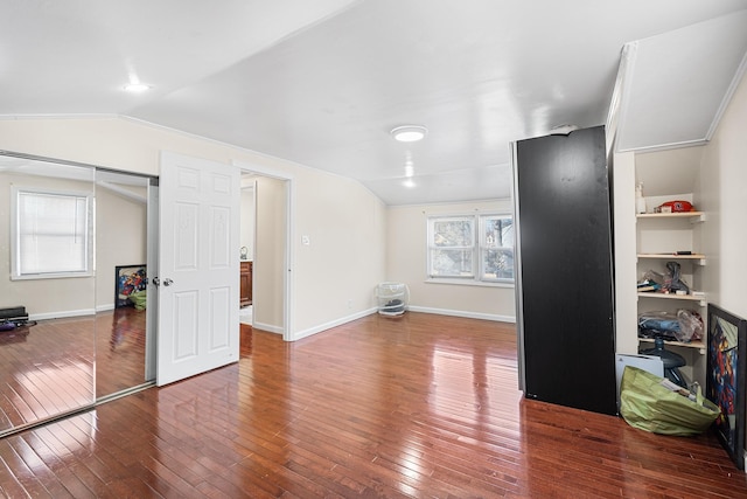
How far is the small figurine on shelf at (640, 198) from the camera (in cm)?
279.9
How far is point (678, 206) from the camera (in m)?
2.734
